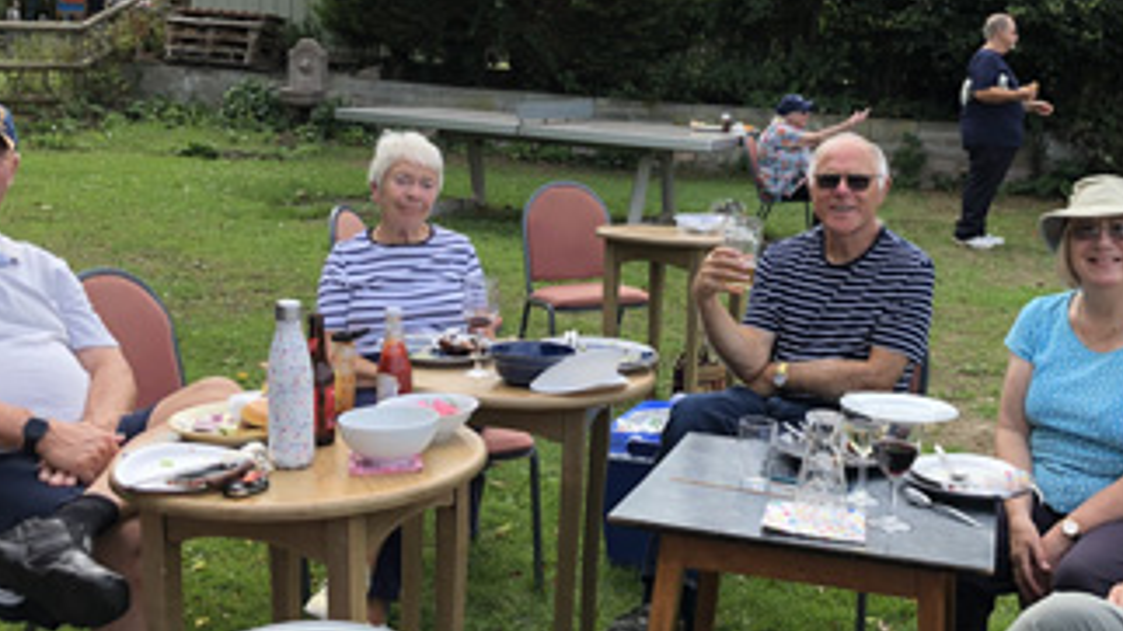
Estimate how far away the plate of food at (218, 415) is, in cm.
275.3
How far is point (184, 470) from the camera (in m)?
2.461
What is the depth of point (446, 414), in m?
2.742
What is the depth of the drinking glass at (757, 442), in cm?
281.4
